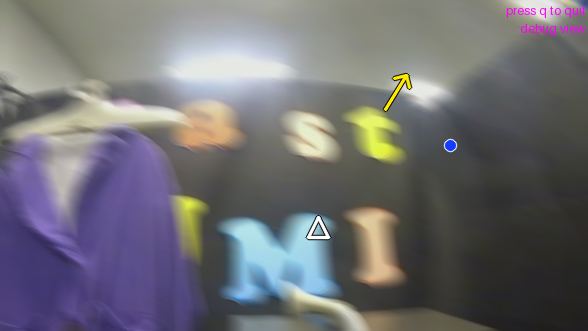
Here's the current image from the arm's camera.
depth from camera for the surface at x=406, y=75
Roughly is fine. 3.3 meters
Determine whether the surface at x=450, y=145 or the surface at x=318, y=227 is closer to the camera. the surface at x=318, y=227
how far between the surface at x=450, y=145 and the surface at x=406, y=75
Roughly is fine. 2.4 meters
